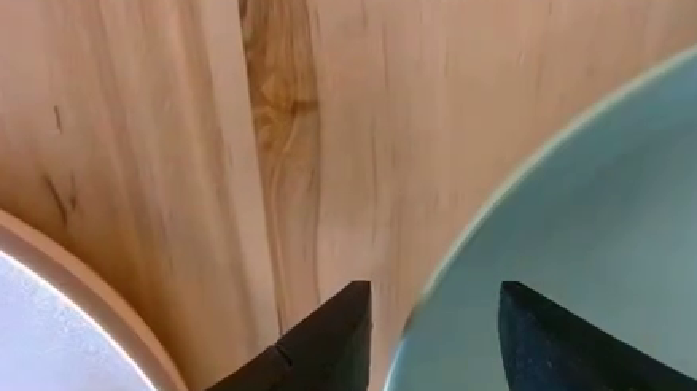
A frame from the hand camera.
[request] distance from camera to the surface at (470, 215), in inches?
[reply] 5.0
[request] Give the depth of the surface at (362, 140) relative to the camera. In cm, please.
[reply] 12.2
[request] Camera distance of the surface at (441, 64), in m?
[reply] 0.115
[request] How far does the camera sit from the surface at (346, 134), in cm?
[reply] 12.2
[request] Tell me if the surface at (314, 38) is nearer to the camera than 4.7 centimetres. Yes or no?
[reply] no
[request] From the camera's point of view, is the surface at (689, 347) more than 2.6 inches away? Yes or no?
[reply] yes
